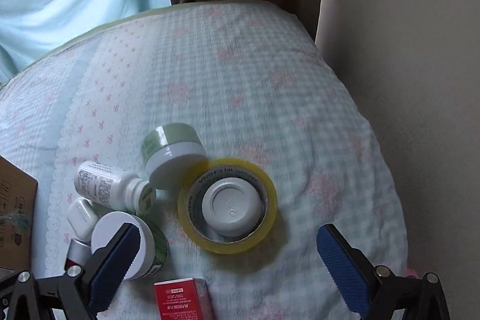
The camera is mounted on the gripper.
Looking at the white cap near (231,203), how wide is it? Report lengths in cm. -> I'd put it at 5.4 cm.
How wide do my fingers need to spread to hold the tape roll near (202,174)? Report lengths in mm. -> 96 mm, roughly.
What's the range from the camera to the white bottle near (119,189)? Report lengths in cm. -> I'd say 20.2 cm.
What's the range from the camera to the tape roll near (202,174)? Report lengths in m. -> Looks like 0.209 m.
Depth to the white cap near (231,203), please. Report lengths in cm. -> Depth: 18.9 cm.
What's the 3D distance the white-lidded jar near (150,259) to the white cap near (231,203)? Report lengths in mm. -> About 92 mm, straight-line.
